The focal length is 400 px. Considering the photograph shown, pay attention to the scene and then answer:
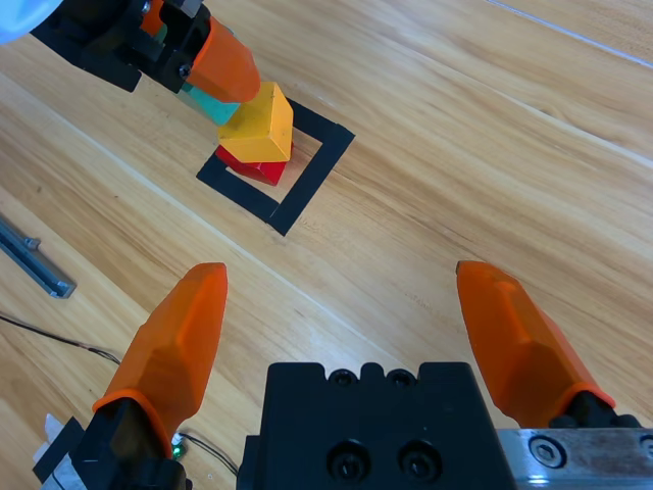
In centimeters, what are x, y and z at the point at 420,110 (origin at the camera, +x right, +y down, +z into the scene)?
(7.7, -11.5, 32.3)

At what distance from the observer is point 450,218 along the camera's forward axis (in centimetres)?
30.3

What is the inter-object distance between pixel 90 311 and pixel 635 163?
0.450 metres

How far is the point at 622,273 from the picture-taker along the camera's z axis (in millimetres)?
272

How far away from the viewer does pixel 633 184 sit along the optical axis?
0.920 feet

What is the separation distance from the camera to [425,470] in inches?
2.60

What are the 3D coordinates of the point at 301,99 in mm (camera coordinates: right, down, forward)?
(-22, -134, 346)

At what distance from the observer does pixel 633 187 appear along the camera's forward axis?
0.919 ft

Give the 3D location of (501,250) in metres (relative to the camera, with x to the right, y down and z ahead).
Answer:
(0.128, -0.002, 0.291)

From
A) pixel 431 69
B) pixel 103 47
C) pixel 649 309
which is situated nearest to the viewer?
pixel 103 47

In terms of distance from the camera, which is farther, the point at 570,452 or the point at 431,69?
the point at 431,69

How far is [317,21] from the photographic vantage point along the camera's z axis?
357mm

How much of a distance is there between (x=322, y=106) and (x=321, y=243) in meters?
0.119

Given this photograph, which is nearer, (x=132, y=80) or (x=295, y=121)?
(x=132, y=80)

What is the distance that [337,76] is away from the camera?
344mm

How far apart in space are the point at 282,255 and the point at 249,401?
0.382 ft

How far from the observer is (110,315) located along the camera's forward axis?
346 mm

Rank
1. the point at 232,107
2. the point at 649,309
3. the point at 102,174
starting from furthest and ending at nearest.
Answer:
the point at 102,174, the point at 649,309, the point at 232,107

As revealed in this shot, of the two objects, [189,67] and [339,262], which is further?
[339,262]

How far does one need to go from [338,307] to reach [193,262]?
5.13 inches

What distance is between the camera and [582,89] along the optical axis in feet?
0.982

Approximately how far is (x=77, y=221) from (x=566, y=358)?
15.96 inches

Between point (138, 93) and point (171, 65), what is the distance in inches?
10.38
